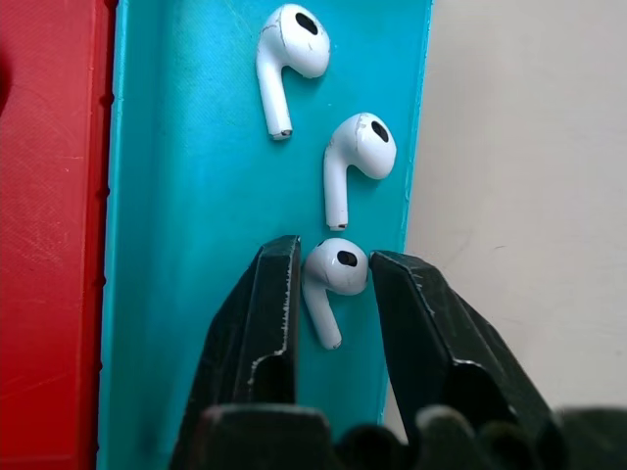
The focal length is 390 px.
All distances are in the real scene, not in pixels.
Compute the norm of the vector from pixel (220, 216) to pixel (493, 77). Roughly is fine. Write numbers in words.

nine centimetres

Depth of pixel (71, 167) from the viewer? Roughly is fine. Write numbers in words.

nine centimetres

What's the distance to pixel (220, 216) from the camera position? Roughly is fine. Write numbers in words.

eleven centimetres

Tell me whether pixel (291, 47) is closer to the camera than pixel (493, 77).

yes

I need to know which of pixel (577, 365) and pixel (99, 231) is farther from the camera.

pixel (577, 365)

